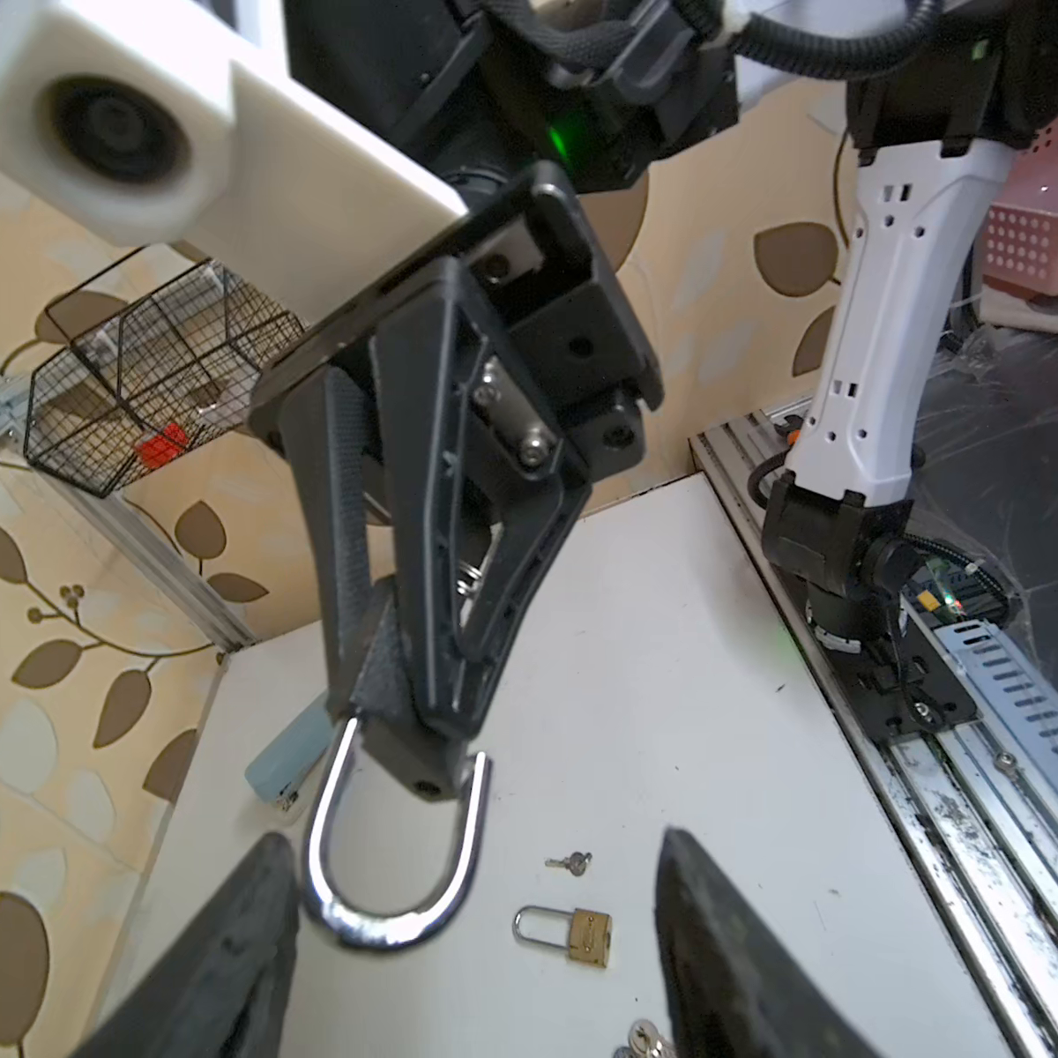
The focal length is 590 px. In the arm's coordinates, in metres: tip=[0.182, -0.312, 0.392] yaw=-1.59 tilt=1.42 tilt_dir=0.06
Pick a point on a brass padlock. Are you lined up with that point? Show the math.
Brass padlock: at (590, 923)
Going straight down, the gripper lands at: (484, 880)
Error right in the image ~ -0.093 m, ignoring height (the point only appears right of the landing spot because of the viewpoint)
Error up in the image ~ 0.135 m, ignoring height (the point only appears below the landing spot because of the viewpoint)
Image right, in the arm's axes = (cos(yaw), sin(yaw)) = (cos(-1.59), sin(-1.59)) = (-0.019, -1.000)
Image up, in the arm's axes = (-sin(yaw), cos(yaw)) = (1.000, -0.019)
Move = error right * image right + error up * image up = -0.093 * (-0.019, -1.000) + 0.135 * (1.000, -0.019) = (0.137, 0.090) m
Target = tip + move = (0.182, -0.312) + (0.137, 0.090) = (0.319, -0.222) m
Distance to move = sqrt(0.137**2 + 0.090**2) = 0.164 m
Lined up (within 0.02 m)? 0.164 >= 0.02, so no
